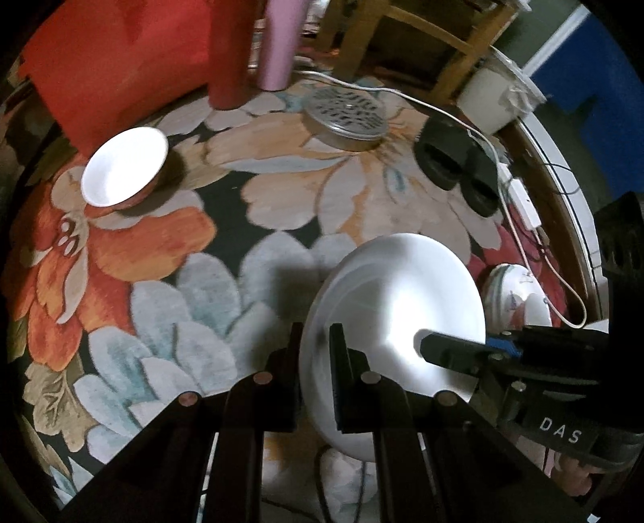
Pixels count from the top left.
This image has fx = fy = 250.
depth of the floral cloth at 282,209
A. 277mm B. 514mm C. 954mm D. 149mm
A. 277mm
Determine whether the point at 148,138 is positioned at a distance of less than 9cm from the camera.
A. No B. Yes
A. No
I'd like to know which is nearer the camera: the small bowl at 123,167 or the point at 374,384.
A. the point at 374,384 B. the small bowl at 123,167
A. the point at 374,384
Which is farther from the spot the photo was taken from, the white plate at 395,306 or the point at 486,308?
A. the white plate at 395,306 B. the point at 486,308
B. the point at 486,308
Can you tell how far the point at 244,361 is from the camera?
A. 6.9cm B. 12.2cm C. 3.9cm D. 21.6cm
D. 21.6cm
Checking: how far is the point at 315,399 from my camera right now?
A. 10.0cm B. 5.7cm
A. 10.0cm
